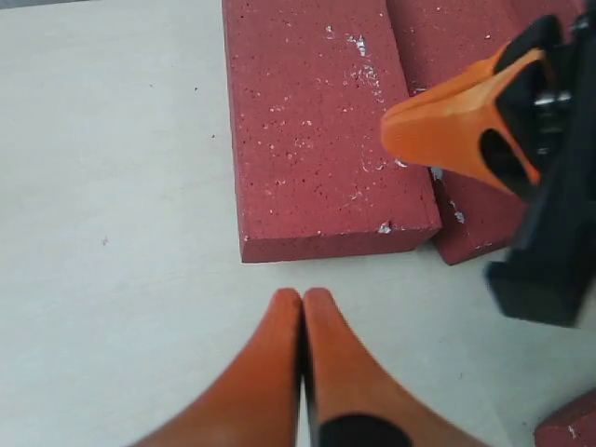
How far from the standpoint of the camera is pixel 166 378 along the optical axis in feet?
1.000

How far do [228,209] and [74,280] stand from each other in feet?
0.389

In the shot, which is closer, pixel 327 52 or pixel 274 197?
pixel 274 197

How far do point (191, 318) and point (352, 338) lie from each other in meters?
0.254

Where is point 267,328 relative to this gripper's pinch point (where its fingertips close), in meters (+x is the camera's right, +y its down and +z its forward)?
(-0.008, -0.006, -0.026)

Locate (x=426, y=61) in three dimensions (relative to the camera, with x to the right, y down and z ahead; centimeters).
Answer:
(10.9, -11.9, 38.9)

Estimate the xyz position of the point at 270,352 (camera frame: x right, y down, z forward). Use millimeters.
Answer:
(-5, 28, 85)

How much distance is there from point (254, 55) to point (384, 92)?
9.6 cm

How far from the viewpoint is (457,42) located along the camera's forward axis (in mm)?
405

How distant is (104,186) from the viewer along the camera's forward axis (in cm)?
35.1

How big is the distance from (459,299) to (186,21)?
1.122ft

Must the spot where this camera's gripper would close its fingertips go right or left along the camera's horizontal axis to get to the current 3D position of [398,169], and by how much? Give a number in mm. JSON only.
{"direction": "right", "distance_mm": 67}

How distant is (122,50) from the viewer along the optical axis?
0.404 m

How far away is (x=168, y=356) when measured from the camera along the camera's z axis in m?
0.310

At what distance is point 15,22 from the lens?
40.0cm

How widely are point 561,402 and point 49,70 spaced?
18.85 inches

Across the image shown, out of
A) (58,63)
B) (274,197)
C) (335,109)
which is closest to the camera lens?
(274,197)

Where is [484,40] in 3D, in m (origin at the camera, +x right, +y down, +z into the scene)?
(0.168, -0.145, 0.413)

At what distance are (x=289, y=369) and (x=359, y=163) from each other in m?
0.237

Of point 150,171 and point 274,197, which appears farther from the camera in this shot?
point 150,171

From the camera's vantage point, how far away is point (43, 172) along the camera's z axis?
34.8 centimetres

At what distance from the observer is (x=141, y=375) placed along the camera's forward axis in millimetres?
303

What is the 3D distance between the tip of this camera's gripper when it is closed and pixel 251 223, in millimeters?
157

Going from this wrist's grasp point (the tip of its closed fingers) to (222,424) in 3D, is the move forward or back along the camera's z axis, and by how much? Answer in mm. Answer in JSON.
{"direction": "back", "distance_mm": 57}

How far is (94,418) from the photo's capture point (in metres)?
0.289

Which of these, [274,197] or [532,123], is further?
[274,197]

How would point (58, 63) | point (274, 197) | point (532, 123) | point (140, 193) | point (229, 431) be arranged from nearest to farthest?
point (229, 431)
point (532, 123)
point (274, 197)
point (140, 193)
point (58, 63)
